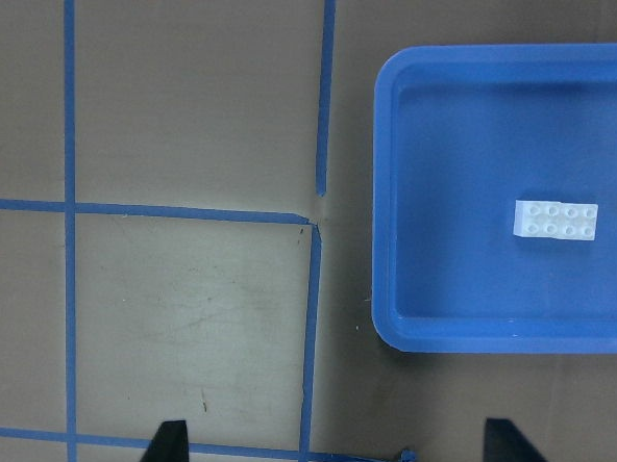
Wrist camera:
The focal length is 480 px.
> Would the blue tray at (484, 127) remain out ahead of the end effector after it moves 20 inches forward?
nope
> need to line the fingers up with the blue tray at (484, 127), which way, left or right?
right
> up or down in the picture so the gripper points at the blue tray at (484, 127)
up
